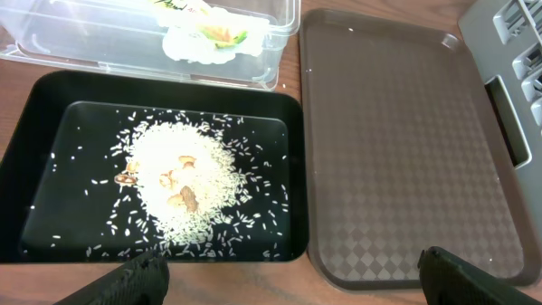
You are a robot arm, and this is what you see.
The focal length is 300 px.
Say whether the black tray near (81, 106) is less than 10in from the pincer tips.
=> No
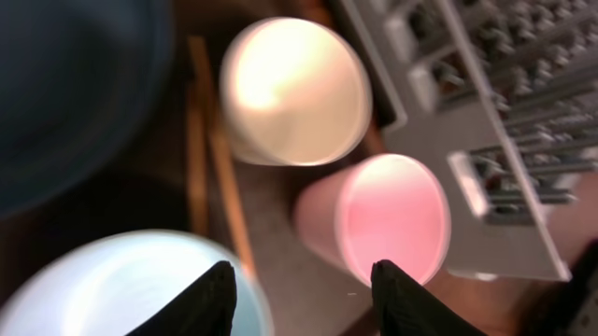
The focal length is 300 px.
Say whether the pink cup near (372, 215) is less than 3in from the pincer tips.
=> No
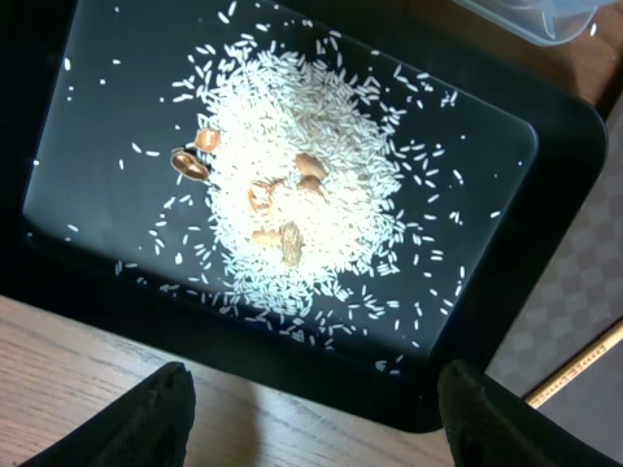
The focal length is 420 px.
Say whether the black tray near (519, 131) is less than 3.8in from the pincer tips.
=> No
